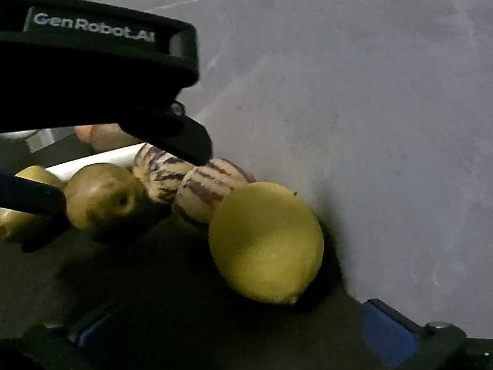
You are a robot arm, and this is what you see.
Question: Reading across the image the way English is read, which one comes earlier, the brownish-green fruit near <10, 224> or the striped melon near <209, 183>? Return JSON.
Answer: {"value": "the brownish-green fruit"}

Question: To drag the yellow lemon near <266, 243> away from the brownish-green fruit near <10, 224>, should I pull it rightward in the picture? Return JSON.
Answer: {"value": "yes"}

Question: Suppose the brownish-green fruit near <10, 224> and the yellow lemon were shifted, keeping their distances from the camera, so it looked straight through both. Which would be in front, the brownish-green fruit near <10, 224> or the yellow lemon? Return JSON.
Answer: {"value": "the yellow lemon"}

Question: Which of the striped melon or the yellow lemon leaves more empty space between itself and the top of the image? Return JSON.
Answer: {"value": "the yellow lemon"}

